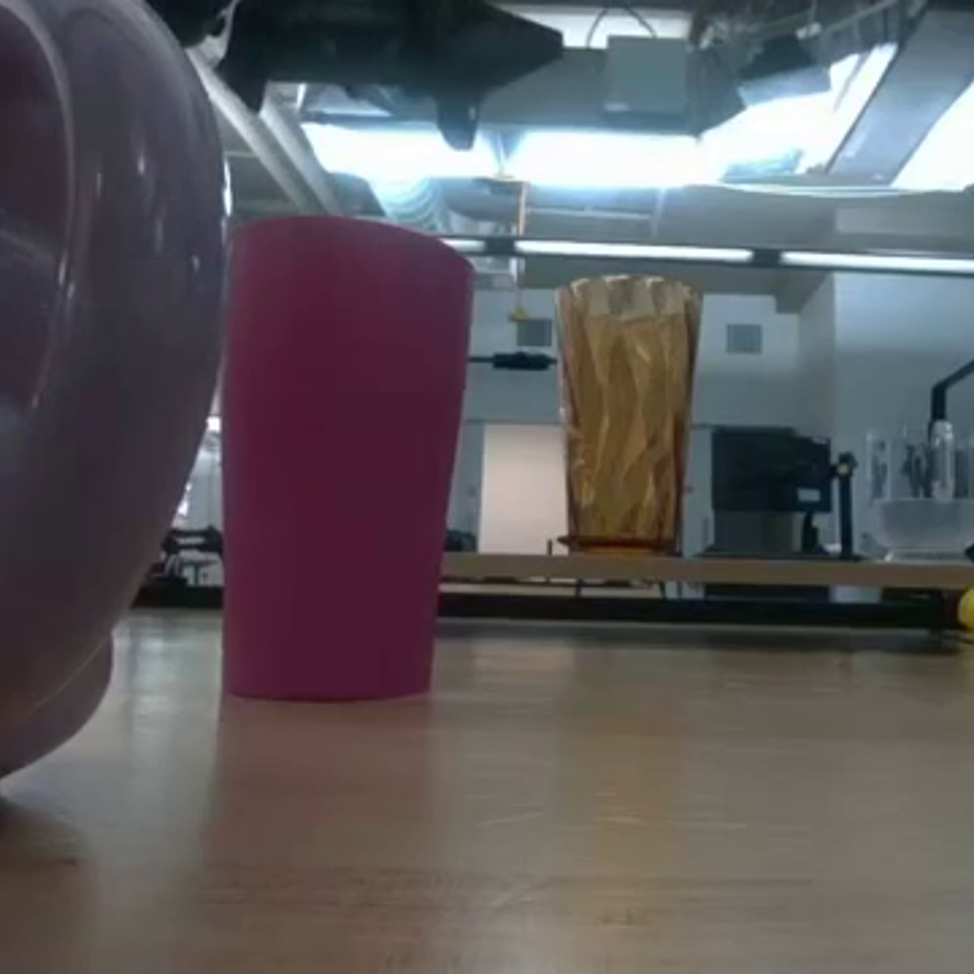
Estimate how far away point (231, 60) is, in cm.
56.4
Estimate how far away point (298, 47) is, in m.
0.558
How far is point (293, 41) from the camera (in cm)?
55.7
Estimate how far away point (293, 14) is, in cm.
55.2
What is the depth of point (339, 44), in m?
0.553
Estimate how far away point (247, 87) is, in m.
0.574
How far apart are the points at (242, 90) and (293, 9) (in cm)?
6.1
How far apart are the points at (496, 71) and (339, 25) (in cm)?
9.9
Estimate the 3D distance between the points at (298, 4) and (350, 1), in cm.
3.3
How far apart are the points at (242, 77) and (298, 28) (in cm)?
5.0
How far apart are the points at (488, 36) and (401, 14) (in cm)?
6.2
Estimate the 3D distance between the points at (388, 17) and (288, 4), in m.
0.093
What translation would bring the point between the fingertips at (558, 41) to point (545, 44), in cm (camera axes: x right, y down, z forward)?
-0.8, 0.6, -0.8
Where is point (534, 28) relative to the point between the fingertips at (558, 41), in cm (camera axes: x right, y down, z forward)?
-1.5, -0.5, -0.7
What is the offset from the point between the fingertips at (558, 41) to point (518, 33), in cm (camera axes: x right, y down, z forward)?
-2.5, 0.0, -1.0
